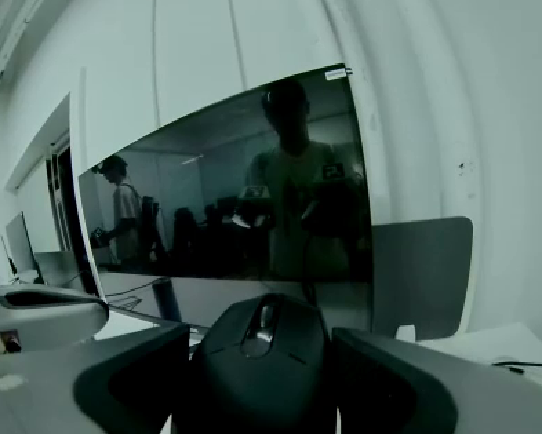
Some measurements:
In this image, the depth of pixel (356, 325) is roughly 24.2cm.
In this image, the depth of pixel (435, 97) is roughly 30.5cm.
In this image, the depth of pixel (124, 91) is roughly 59.5cm.
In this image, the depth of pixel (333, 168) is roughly 22.5cm.
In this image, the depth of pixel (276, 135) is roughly 23.9cm.
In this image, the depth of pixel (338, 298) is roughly 24.5cm.
